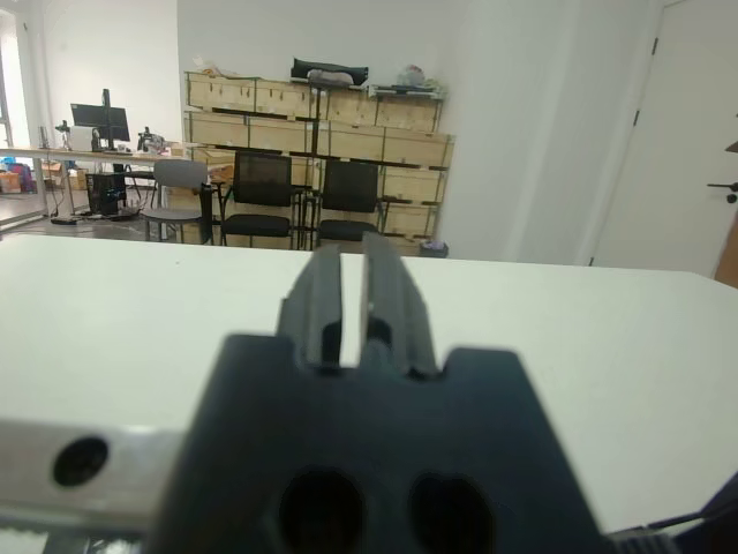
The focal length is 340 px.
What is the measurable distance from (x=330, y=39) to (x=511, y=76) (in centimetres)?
140.3

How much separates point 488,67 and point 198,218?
2.283m

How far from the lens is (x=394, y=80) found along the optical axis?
278.3cm

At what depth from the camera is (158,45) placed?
331.9 centimetres

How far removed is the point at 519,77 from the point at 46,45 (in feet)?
14.632

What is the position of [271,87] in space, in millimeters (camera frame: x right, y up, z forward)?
(-593, 1469, 2608)

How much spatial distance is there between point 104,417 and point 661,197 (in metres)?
2.776

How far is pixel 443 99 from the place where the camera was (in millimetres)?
2756

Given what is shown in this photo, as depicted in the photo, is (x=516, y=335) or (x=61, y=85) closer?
(x=516, y=335)

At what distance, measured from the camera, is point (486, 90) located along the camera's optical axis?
248.5 centimetres

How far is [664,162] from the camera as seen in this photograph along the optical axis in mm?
2013

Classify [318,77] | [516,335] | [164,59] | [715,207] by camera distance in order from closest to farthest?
[516,335], [715,207], [318,77], [164,59]

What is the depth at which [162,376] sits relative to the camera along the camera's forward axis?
28.1 centimetres

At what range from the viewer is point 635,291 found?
59.0 centimetres

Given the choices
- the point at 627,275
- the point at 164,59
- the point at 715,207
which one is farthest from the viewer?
the point at 164,59

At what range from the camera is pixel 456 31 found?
2690 millimetres

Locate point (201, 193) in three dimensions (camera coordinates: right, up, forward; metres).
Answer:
(-0.930, 0.537, 2.142)

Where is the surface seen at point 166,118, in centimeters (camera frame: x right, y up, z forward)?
(-188.4, 165.8, 350.9)

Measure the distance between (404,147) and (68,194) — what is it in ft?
11.279

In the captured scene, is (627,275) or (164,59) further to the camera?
(164,59)

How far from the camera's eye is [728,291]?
2.054 ft

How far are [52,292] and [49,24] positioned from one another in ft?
15.212

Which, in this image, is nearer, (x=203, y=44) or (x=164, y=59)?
(x=203, y=44)
